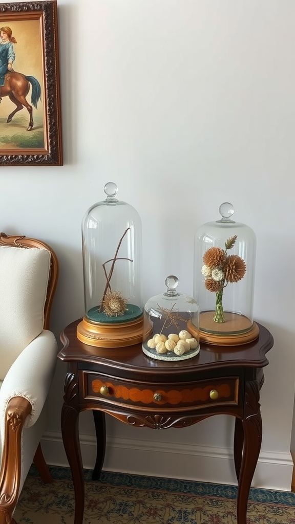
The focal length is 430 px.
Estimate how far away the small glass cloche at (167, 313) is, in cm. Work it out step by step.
Opposite edges: (171, 275), (171, 361)
True span ≈ 29.0 cm
Span in pixels = 361 - 275 = 86 px
Distance from the camera = focal length × true span / span in pixels = 430 × 29.0 / 86 = 145.0 cm
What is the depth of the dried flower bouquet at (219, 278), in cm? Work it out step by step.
Opposite edges: (207, 249), (224, 321)
True span ≈ 24.8 cm
Span in pixels = √((224 - 207)² + (321 - 249)²) = 74 px
Distance from the camera = focal length × true span / span in pixels = 430 × 24.8 / 74 = 144.1 cm
